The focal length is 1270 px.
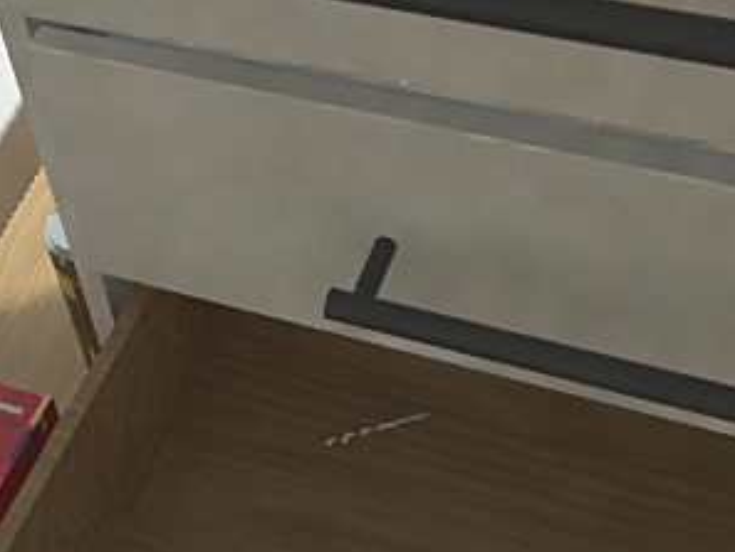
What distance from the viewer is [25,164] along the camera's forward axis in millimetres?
1125

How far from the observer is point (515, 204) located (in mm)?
400

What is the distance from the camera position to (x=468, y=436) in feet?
2.00

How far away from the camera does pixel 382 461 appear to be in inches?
23.70

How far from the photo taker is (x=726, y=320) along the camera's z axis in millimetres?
409

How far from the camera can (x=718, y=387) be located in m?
0.39

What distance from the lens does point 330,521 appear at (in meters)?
0.58

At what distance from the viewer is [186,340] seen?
0.60 m
